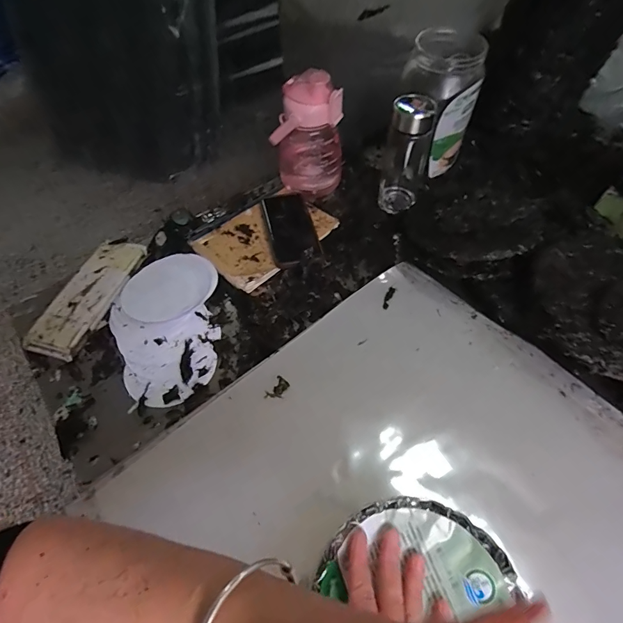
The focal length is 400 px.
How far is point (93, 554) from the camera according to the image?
22.1 cm

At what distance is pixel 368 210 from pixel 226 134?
3.849 feet

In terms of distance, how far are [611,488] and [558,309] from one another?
0.199 meters

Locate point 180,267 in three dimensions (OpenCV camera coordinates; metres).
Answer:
(-0.203, -0.069, 0.616)

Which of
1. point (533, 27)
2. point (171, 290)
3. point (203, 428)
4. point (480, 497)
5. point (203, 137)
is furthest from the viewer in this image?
point (203, 137)

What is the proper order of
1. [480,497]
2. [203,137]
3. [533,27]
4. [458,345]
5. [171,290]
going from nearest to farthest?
[480,497]
[458,345]
[171,290]
[533,27]
[203,137]

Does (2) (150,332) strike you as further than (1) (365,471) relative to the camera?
Yes

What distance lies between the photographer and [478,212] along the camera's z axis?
0.577 meters

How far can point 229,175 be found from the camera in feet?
5.855

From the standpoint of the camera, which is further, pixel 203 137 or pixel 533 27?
pixel 203 137

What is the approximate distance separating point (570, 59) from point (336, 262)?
53.1 cm

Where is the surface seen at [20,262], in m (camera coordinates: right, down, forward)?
(-1.053, -0.177, 1.439)

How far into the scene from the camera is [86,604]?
0.675 ft

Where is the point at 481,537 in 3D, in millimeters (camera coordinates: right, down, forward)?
(146, 194, 341)

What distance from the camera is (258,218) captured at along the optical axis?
67.3cm

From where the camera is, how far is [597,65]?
2.316ft

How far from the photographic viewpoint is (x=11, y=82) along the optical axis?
1.784 meters

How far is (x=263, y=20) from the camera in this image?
5.647ft

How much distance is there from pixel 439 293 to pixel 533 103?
17.85 inches

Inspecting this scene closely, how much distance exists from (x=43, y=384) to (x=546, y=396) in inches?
25.00

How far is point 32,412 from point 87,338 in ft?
2.685

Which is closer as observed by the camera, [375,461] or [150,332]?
[375,461]

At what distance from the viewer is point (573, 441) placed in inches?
17.52
